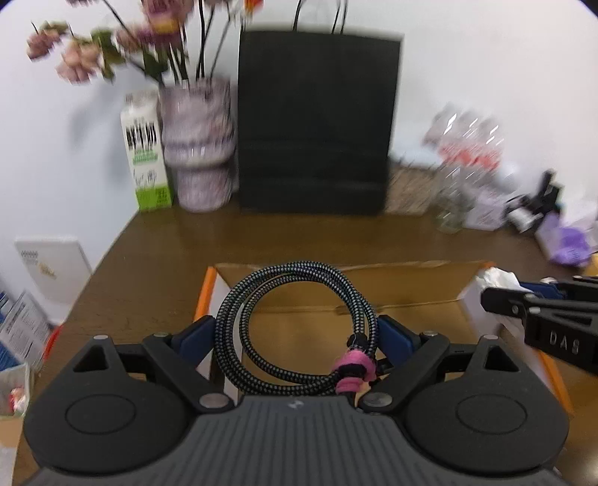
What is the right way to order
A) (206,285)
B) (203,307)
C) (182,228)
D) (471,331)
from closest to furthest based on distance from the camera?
(203,307)
(206,285)
(471,331)
(182,228)

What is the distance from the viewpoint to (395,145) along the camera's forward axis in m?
0.500

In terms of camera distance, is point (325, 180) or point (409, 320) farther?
point (325, 180)

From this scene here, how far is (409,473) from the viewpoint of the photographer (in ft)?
0.114

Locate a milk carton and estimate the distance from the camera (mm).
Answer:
(148, 157), 450 mm

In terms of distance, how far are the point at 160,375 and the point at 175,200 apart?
1.727ft

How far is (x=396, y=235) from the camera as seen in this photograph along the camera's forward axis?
1.525 feet

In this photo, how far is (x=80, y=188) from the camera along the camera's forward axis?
1.875 ft

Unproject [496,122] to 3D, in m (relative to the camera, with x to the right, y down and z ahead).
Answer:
(0.478, -0.306, 0.486)

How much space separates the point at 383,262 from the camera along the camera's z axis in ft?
1.333

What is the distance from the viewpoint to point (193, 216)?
1.601 ft

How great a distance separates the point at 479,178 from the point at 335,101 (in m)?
0.381

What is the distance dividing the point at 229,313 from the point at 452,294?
305 millimetres

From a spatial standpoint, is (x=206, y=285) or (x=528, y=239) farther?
(x=528, y=239)

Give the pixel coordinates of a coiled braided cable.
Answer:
(292, 329)

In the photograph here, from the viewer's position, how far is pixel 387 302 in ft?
1.077

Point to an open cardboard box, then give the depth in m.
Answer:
(374, 288), 0.316 m

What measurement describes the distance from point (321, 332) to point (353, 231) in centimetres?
22.4

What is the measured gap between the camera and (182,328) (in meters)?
0.292

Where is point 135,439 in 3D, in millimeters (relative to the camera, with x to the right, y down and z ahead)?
(-32, 38, 40)

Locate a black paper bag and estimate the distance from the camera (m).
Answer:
(318, 120), 0.414 m

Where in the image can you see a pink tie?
(351, 358)
